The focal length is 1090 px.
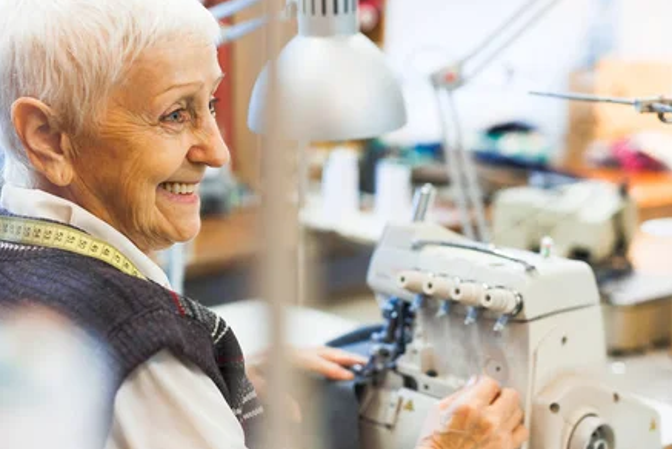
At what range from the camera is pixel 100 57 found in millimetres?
1133

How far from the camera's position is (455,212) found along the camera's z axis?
3251mm

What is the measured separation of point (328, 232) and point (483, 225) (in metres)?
1.16

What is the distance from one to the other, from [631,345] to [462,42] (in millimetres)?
2447

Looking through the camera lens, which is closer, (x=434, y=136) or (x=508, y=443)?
(x=508, y=443)

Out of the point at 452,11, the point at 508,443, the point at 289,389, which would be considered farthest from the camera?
the point at 452,11

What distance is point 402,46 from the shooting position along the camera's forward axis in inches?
176

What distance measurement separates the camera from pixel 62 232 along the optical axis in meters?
1.16

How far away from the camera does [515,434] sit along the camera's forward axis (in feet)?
4.62

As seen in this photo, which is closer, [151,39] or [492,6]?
[151,39]

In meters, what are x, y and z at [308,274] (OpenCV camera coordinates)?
(-0.02, 0.03, 0.71)

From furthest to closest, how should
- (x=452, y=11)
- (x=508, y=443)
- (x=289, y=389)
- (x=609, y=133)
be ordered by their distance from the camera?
(x=452, y=11), (x=609, y=133), (x=508, y=443), (x=289, y=389)

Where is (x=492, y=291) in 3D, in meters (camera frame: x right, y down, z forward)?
(0.20, 0.09, 1.41)

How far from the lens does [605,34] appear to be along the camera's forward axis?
412 centimetres

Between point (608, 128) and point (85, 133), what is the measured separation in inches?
114

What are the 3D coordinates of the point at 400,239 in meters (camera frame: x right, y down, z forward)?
(0.09, 0.02, 1.59)

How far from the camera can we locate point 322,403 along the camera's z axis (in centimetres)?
161

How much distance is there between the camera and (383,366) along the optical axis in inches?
62.5

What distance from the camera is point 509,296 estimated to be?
1.40 meters

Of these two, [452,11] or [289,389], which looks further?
[452,11]

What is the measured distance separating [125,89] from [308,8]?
1.49 feet

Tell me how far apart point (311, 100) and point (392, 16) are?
10.1 feet

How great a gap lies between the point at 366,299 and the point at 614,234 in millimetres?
590
